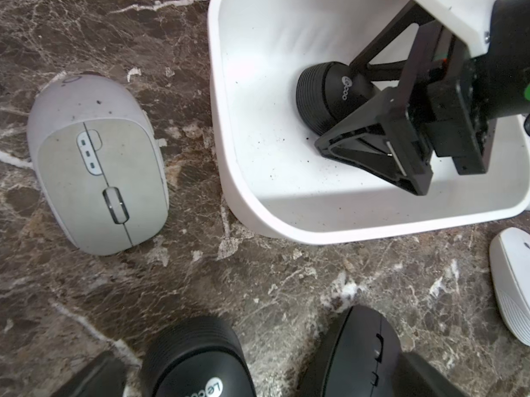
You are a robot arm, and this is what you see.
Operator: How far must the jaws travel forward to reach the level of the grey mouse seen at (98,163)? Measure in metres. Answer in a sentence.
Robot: The forward offset of the grey mouse seen at (98,163) from the gripper's fingertips along the gripper's axis is 0.080 metres.
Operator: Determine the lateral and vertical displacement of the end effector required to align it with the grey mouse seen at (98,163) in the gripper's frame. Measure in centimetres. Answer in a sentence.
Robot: The alignment correction needed for the grey mouse seen at (98,163) in the end effector's frame is 8.3 centimetres to the left and 3.7 centimetres up.
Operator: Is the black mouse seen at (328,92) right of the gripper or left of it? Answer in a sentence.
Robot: Relative to the gripper, the black mouse seen at (328,92) is on the right.
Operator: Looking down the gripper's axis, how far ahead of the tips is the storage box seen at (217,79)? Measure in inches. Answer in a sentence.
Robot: The approach-axis offset between the TCP and the storage box seen at (217,79) is 3.8 inches.
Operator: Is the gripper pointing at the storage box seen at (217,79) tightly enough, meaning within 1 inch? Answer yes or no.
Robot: No.
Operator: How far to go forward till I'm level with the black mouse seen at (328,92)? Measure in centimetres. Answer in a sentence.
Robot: Along the tool axis, the black mouse seen at (328,92) sits beyond the tool tip by 15.7 centimetres.
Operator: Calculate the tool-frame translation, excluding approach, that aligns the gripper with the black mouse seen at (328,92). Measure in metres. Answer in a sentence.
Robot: The alignment correction needed for the black mouse seen at (328,92) in the gripper's frame is 0.051 metres to the right and 0.060 metres up.
